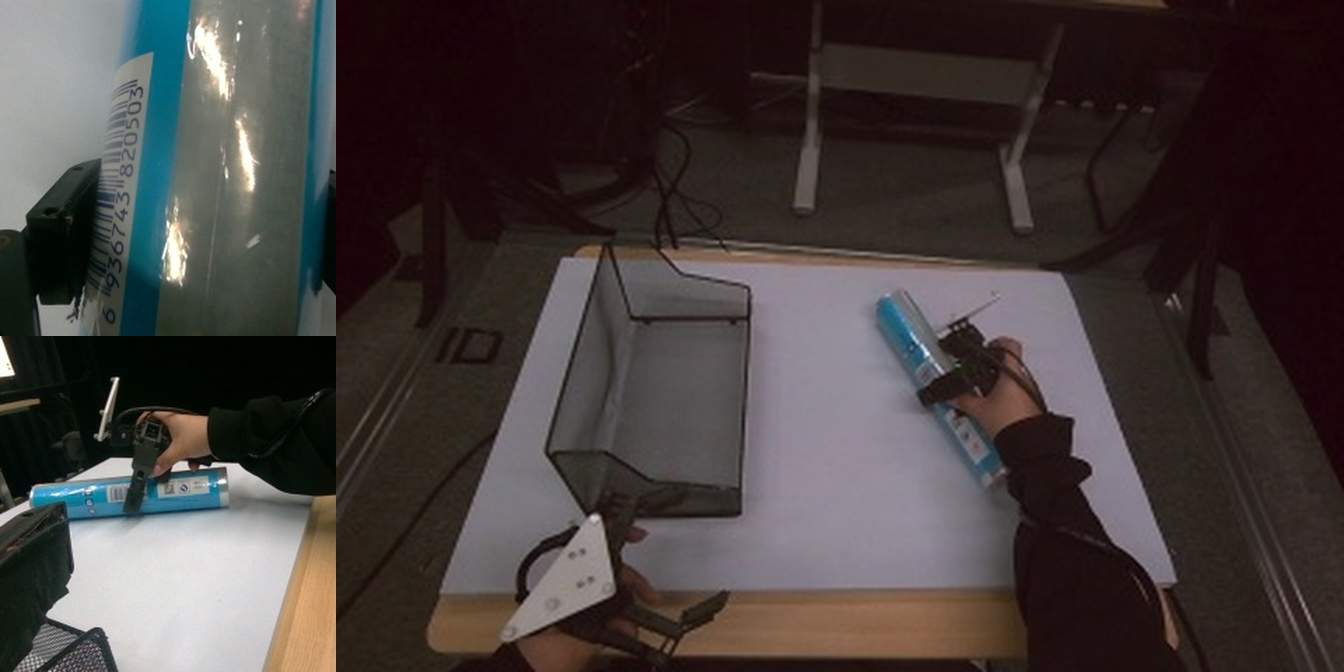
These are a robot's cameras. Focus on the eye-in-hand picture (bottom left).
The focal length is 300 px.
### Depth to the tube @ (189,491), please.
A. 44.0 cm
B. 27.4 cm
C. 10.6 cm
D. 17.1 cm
A

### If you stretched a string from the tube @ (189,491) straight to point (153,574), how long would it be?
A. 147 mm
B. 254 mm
A

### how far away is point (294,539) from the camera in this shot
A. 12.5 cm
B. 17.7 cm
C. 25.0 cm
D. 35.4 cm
D

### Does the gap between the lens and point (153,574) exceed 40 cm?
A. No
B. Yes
A

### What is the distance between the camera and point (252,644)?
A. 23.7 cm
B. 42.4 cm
A

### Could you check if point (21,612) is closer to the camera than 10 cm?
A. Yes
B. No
A

